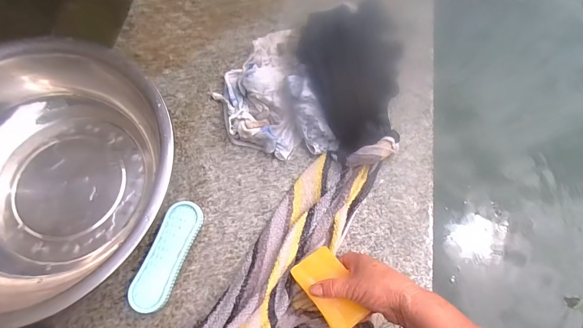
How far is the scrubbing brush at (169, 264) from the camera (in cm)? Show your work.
Opposite edges: (192, 201), (137, 312)
True size across the line of sight ≈ 17.8 cm
Size in pixels = √((192 − 137)² + (312 − 201)²) = 124 px
Focal length ≈ 310 px
Depth = focal length × true size / size in pixels = 310 × 17.8 / 124 = 44.5 cm
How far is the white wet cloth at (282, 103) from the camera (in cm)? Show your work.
Opposite edges: (270, 33), (317, 154)
True size across the line of sight ≈ 21.7 cm
Size in pixels = √((317 − 270)² + (154 − 33)²) = 130 px
Depth = focal length × true size / size in pixels = 310 × 21.7 / 130 = 51.7 cm
